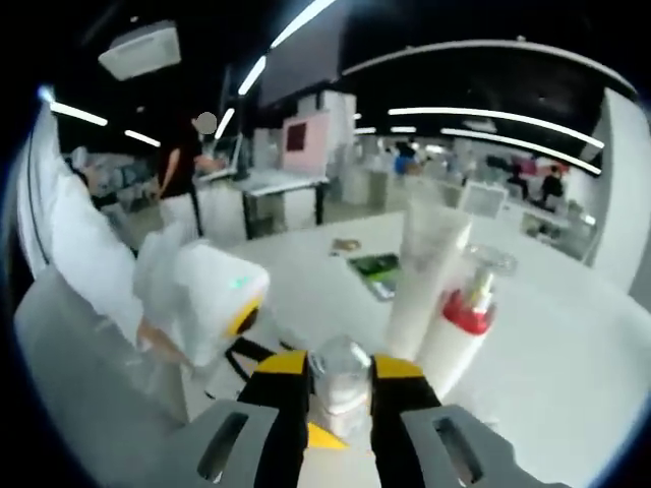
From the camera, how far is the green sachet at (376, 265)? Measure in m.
Close to 0.442 m.
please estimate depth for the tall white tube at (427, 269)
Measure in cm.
The tall white tube at (427, 269) sits about 15.2 cm away.
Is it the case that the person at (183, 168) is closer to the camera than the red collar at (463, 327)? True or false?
false
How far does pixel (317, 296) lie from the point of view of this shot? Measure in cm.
The camera is 34.8 cm from pixel (317, 296).
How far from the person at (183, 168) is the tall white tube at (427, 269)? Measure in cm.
Close to 164.7 cm.
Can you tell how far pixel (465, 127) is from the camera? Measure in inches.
The depth is 113.1 in.
